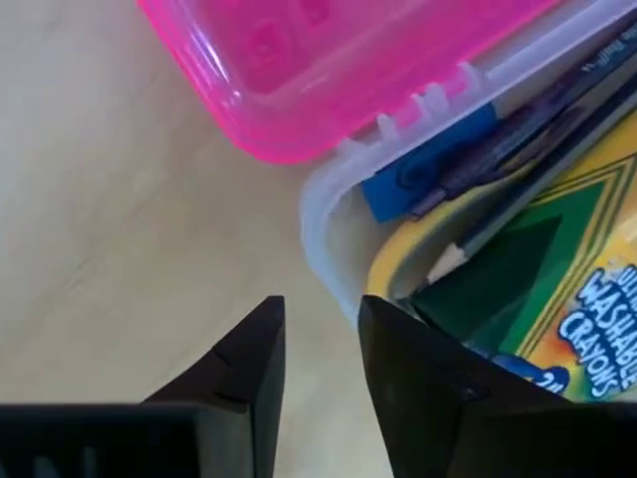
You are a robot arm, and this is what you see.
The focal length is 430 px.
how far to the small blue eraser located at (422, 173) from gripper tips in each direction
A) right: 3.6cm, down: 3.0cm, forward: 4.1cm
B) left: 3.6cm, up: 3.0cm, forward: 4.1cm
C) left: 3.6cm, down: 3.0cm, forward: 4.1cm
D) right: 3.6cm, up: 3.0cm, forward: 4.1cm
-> D)
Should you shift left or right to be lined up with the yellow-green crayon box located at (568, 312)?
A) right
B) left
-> A)
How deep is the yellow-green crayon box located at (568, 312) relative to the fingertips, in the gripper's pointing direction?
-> 0.7cm
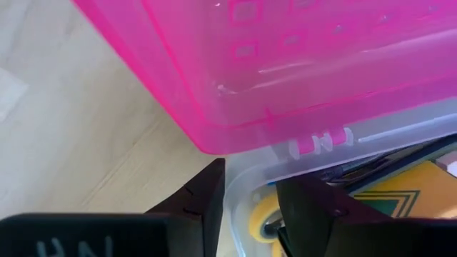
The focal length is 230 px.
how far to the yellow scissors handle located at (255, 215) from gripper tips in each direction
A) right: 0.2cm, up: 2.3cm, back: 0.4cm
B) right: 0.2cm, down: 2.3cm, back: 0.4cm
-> B)
